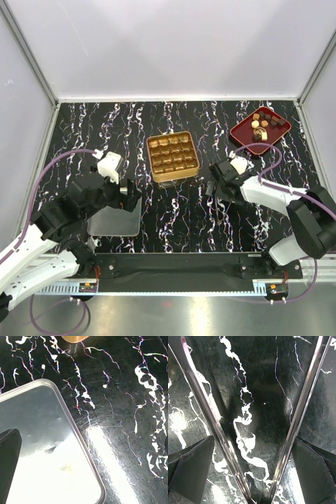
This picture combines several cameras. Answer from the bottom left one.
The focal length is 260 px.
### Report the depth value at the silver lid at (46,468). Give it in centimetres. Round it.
Approx. 34cm

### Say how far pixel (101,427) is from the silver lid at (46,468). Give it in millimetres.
Approx. 91mm

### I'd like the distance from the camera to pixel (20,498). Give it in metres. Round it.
Approx. 0.33m

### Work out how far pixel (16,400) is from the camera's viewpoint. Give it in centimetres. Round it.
Approx. 35cm

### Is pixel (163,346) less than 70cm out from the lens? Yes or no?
Yes

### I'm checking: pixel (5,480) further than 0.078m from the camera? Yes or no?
Yes

